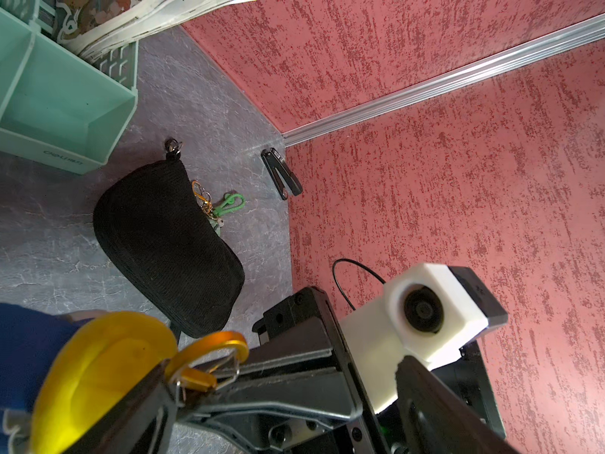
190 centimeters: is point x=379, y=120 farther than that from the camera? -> no
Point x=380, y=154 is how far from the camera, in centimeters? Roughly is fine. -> 76 centimeters or so.
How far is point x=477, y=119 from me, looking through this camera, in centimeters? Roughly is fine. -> Looks like 68 centimeters.
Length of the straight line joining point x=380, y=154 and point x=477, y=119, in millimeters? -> It's about 245 millimeters.
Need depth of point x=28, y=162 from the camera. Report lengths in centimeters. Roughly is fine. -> Depth: 23 centimeters.
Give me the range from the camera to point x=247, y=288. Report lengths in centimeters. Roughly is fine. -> The camera is 53 centimeters from point x=247, y=288.
